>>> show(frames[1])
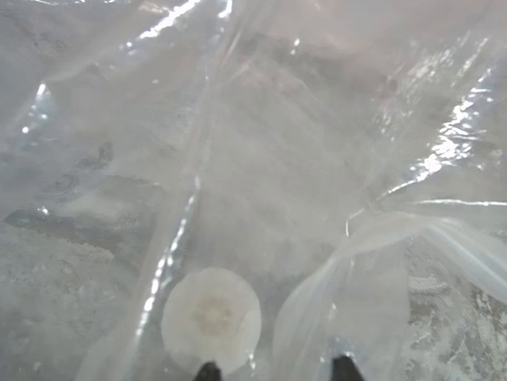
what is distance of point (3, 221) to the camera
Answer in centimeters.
22.8 cm
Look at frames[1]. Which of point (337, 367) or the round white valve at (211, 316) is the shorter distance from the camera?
point (337, 367)
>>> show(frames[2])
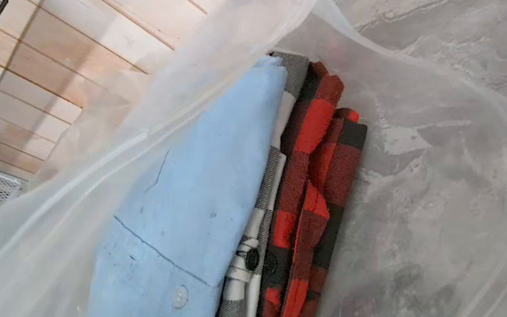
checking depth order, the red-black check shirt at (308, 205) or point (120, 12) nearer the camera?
the red-black check shirt at (308, 205)
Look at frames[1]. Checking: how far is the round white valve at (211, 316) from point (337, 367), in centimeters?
13.6 cm
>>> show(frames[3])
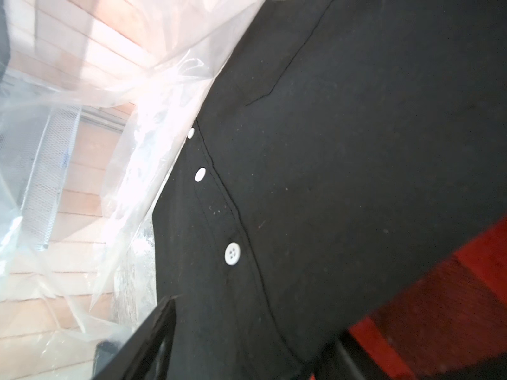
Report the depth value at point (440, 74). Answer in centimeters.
6.9 cm
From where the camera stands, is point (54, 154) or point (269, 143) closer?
point (269, 143)
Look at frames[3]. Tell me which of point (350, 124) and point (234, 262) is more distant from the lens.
point (234, 262)
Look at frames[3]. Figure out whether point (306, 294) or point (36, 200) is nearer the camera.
point (306, 294)
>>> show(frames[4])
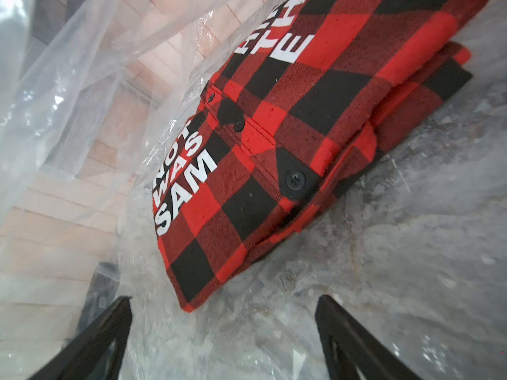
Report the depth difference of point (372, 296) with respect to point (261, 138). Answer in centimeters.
-2.9 cm
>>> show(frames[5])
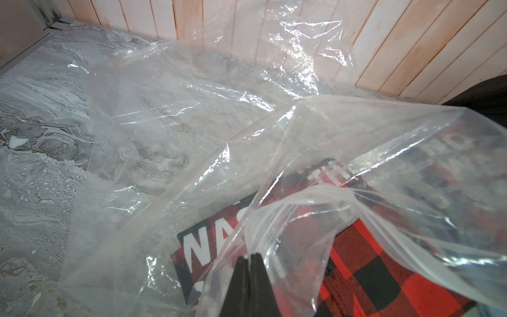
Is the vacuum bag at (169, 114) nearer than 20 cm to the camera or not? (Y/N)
N
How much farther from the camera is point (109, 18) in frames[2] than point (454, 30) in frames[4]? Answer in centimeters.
41.4 cm
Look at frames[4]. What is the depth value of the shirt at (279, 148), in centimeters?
16.0 cm
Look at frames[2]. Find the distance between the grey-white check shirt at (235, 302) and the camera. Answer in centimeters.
24.5 cm
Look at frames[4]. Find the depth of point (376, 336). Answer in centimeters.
13.7 cm
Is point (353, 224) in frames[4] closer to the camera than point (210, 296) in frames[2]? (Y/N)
Y
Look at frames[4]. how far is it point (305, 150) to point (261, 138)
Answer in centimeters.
4.2 cm
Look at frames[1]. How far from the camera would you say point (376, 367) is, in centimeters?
21.6 cm
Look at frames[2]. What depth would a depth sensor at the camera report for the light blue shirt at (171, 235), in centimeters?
26.3 cm
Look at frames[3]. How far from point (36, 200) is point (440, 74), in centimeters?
64.4 cm
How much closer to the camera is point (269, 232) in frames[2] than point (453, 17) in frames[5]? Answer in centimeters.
10.6 cm
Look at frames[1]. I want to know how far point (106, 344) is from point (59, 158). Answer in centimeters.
11.5 cm
